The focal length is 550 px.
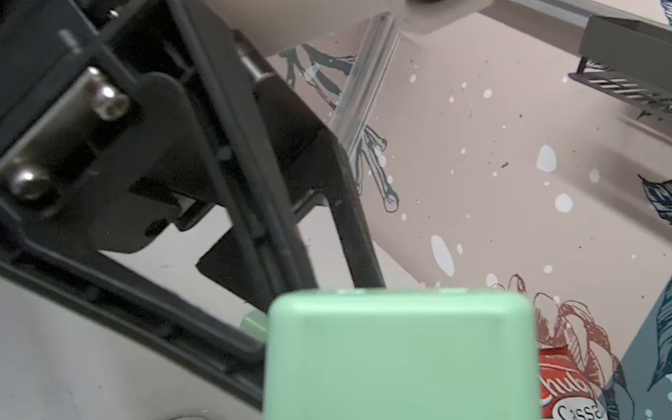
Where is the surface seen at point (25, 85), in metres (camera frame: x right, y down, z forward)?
(-0.059, -0.023, 0.114)

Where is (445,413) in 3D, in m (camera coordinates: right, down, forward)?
(0.016, 0.027, 0.076)

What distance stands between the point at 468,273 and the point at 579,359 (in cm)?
18.7

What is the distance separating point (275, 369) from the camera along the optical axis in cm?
8.0

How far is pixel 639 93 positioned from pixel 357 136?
53.4cm

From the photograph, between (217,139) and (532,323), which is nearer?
(532,323)

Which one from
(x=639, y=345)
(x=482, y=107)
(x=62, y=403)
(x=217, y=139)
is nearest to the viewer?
(x=217, y=139)

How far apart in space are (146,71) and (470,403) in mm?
85

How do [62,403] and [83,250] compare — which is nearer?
[83,250]

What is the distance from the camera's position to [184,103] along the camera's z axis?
11.0 centimetres

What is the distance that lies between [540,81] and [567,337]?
1.052ft

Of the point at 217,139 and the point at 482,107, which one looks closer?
the point at 217,139

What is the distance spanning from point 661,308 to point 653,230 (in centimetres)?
8.3

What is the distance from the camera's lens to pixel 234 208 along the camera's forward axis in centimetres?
11.2

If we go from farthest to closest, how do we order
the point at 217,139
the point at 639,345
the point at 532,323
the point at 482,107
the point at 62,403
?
the point at 482,107 > the point at 639,345 > the point at 62,403 > the point at 217,139 > the point at 532,323

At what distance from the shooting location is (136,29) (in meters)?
0.112

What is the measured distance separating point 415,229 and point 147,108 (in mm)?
758

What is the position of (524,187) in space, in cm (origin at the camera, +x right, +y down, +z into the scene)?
(26.3, -2.9, 72.1)

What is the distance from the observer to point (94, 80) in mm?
111

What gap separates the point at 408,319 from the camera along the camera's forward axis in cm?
7.9

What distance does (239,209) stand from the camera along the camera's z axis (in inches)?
4.42

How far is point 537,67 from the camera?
720 mm

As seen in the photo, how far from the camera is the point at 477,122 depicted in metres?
0.785
